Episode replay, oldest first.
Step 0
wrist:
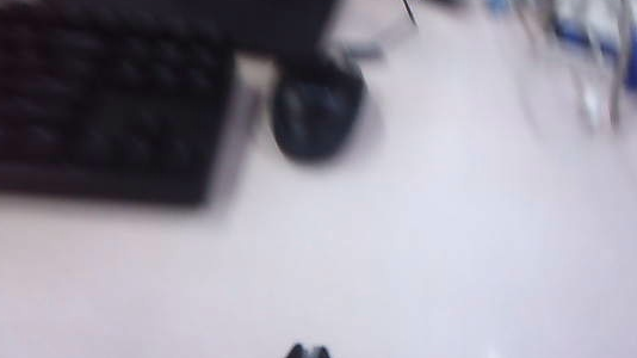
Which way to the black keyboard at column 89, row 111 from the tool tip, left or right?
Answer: Left.
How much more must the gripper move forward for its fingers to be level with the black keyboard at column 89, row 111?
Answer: 200 mm.
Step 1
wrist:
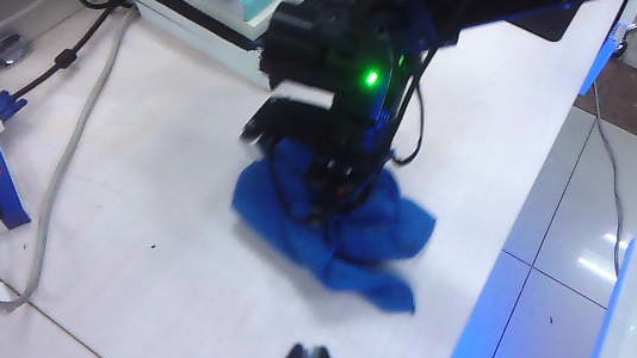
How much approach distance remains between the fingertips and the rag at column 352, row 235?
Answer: 334 mm.
